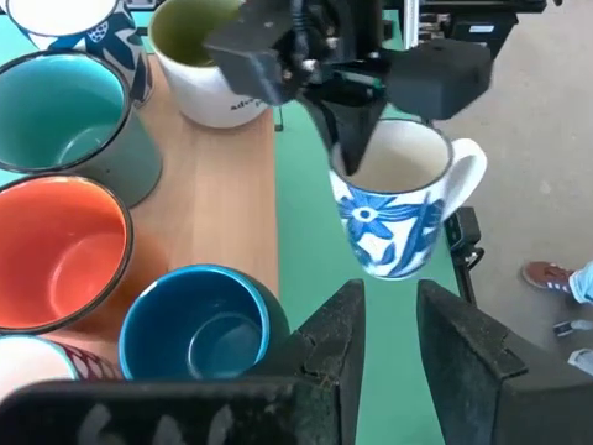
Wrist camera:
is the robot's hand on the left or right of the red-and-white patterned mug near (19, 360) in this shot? right
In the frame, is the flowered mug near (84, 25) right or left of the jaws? left
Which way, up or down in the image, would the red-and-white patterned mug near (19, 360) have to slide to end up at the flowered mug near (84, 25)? up
